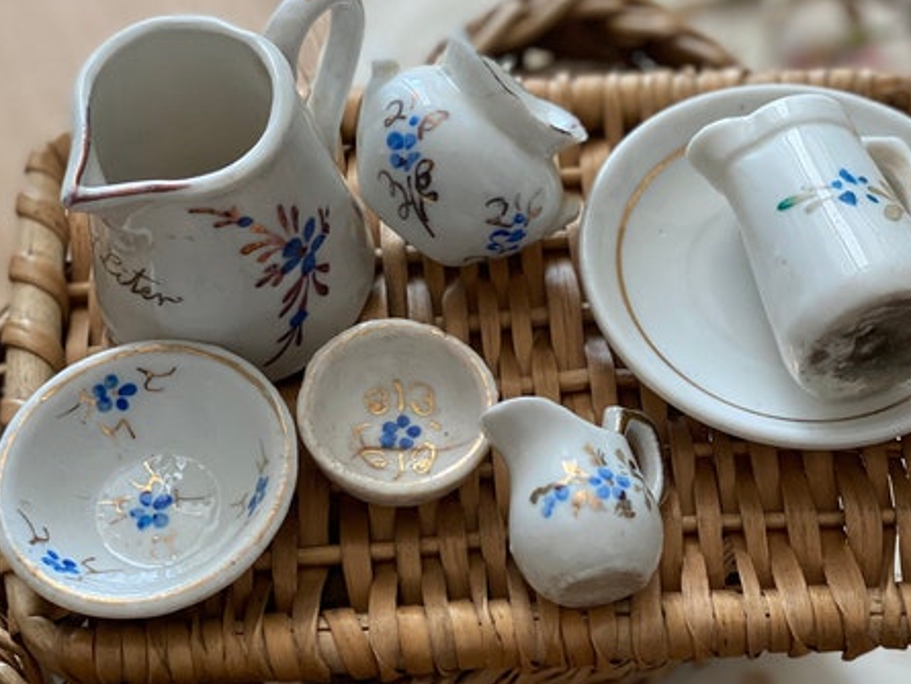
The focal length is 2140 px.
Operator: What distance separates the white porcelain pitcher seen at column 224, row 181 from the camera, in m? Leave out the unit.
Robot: 0.31
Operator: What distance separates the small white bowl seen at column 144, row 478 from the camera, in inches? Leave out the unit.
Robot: 13
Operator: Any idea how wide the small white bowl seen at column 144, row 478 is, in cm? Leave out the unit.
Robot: 5
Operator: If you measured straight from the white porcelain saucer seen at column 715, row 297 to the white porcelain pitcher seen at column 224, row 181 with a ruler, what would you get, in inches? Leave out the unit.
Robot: 3
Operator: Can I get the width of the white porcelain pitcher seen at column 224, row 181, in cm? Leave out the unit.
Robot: 5
